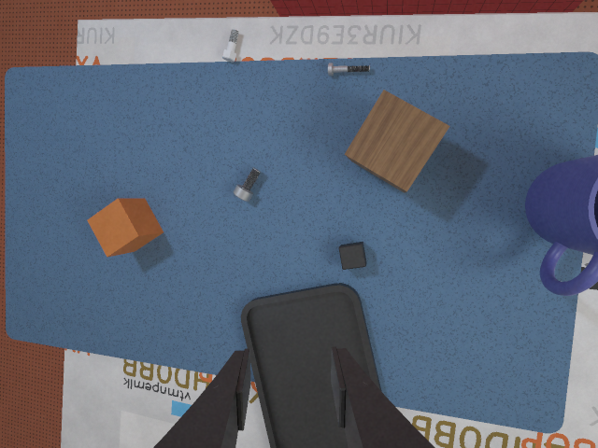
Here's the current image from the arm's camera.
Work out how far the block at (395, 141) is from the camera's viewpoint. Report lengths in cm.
about 30.2 centimetres

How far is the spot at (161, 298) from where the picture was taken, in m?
about 0.428 metres

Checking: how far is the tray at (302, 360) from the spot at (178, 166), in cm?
about 24.5 centimetres

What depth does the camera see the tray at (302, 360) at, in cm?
about 39.1 centimetres

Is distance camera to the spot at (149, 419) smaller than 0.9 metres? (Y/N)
Y

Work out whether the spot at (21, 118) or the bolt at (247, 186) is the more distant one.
the spot at (21, 118)

